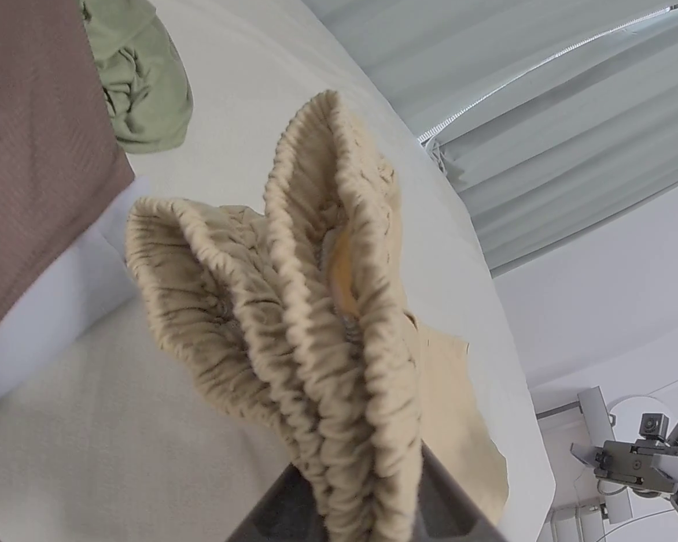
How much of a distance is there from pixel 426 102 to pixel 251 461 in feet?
4.401

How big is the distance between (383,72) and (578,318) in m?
1.964

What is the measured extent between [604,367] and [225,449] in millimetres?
2628

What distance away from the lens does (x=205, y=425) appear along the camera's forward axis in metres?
0.137

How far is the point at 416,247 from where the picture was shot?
50.5 centimetres

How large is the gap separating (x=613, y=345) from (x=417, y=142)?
1888 millimetres

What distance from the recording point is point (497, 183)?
1.491 meters

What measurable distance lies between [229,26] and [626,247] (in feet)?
8.065

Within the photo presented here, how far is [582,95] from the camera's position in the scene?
3.149ft

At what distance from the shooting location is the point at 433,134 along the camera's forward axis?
4.117ft

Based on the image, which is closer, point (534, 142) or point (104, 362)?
point (104, 362)

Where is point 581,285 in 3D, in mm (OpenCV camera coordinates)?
(1681, 105, 1704)

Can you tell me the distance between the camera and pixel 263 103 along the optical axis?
304 mm

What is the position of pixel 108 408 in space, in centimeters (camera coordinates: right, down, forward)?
(-10.0, 5.9, 10.5)

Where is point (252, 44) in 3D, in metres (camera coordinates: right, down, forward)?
(-0.120, -0.304, 0.338)

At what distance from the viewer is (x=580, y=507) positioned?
138.7 centimetres

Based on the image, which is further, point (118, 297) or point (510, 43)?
point (510, 43)

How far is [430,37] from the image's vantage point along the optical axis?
0.896m

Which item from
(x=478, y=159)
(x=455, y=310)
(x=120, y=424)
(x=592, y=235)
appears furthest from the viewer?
(x=592, y=235)

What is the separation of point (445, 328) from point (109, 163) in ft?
1.500

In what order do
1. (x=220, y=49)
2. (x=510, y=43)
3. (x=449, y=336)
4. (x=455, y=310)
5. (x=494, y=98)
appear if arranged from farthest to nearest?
(x=494, y=98), (x=510, y=43), (x=455, y=310), (x=449, y=336), (x=220, y=49)

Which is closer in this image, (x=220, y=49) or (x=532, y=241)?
(x=220, y=49)

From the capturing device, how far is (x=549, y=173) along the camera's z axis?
1389mm
